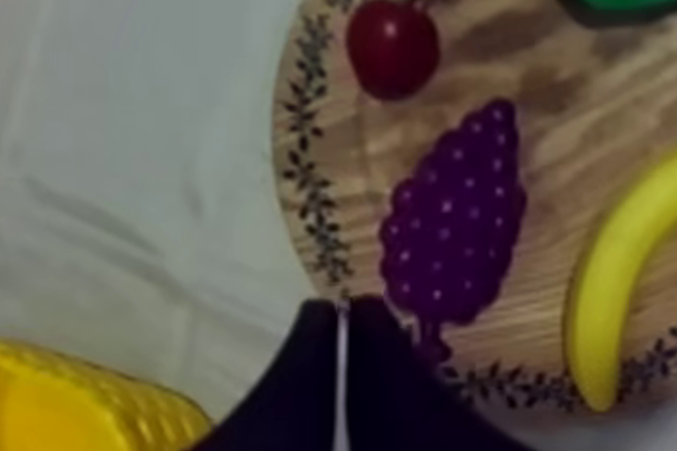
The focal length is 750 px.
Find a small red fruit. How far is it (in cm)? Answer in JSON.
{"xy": [392, 35], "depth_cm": 38.5}
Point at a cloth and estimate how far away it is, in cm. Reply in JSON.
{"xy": [140, 273], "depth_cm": 49.3}
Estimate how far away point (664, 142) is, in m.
0.367
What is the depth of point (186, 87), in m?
0.488
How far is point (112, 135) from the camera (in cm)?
51.1
